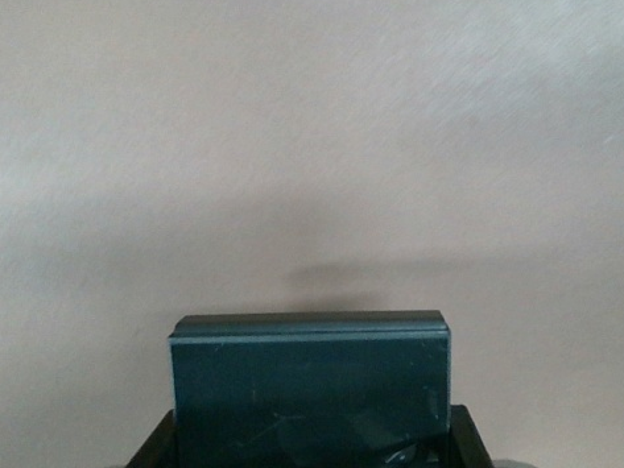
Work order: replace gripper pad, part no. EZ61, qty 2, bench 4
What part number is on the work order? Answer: The part number is EZ61.
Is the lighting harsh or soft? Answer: Soft and rather dim
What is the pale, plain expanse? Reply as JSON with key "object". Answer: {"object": "flat surface"}
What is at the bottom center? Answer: Probably the gripper's closed jaws
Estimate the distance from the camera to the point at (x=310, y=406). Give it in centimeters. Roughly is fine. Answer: 13 cm from the camera.
